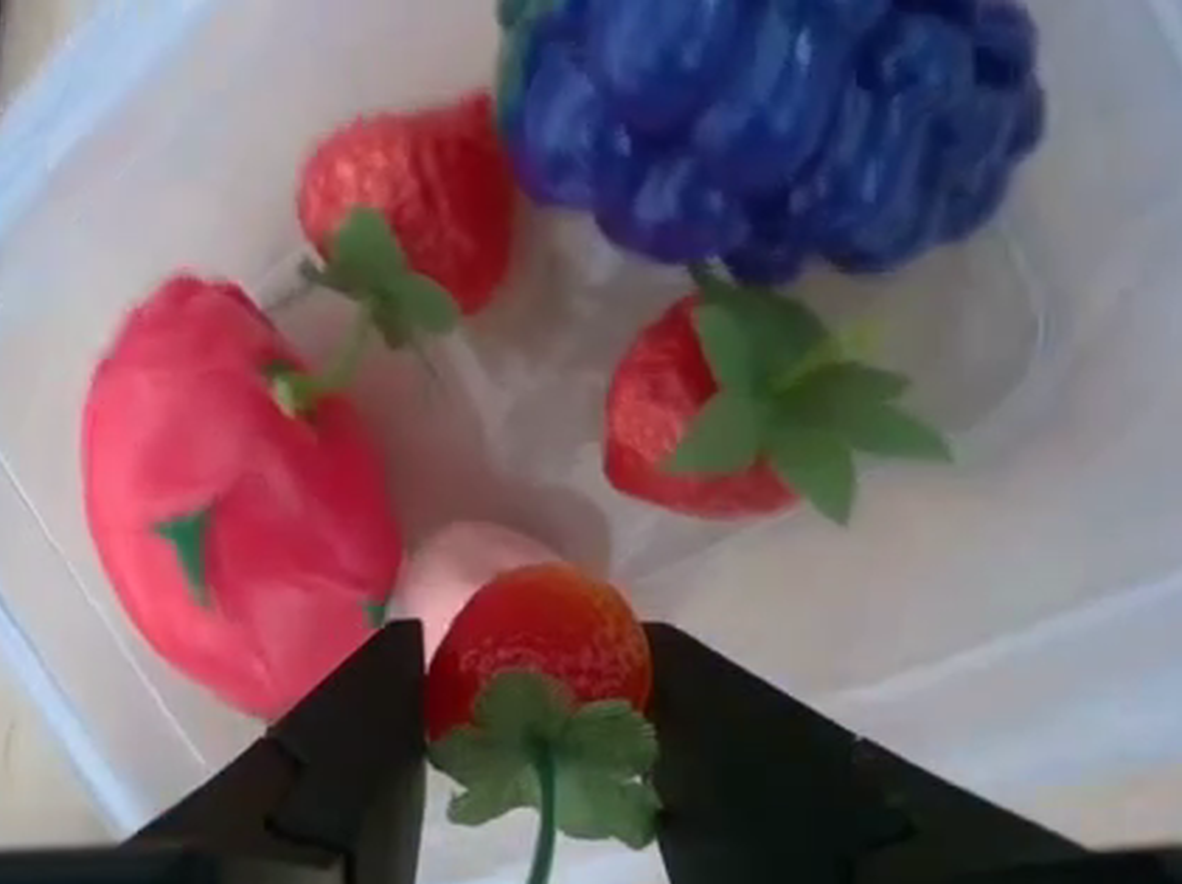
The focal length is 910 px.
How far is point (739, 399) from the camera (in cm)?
11.0
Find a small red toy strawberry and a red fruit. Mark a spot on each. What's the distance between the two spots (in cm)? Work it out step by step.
Small red toy strawberry: pixel (748, 408), depth ≈ 11.0 cm
Red fruit: pixel (237, 500), depth ≈ 12.6 cm
Difference in the image plane ≈ 6.7 cm
Depth difference = 12.6 - 11.0 = 1.6 cm
Straight-line distance = sqrt(difference in the image plane^2 + depth difference^2) = sqrt(6.7^2 + 1.6^2) = 6.9 cm
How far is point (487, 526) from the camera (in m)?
0.156
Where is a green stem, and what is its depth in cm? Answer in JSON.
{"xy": [543, 761], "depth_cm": 9.0}
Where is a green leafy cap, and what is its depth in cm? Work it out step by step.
Location: (599, 742)
Edges: (440, 739), (649, 766)
Size in pixels = sqrt((649 - 440)^2 + (766 - 739)^2) = 211 px
Physical size ≈ 2.1 cm
Distance from the camera = focal length * physical size / size in pixels = 910 * 2.1 / 211 = 9.1 cm
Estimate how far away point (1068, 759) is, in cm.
14.1
